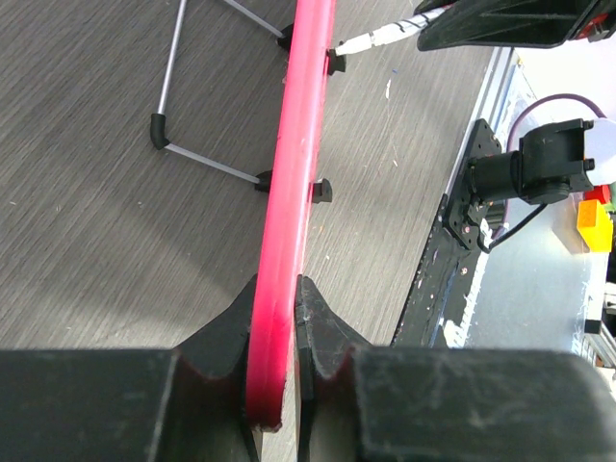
Could you work out the distance between point (20, 105) and point (218, 217), in mm? Leave out the unit. 154
i need the depth for point (20, 105)
[mm] Leave out the unit. 249
distance camera point (158, 134)
[mm] Leave out the unit. 302
Find the real distance, not the image one, between point (523, 98) and point (158, 134). [mm] Leave out the unit. 687
How far is point (202, 57) from me, looking through this camera, in mm? Leave out the unit. 338
Find the real distance, not the image one, between point (101, 19) and point (223, 339). [mm] Leave out the unit. 294
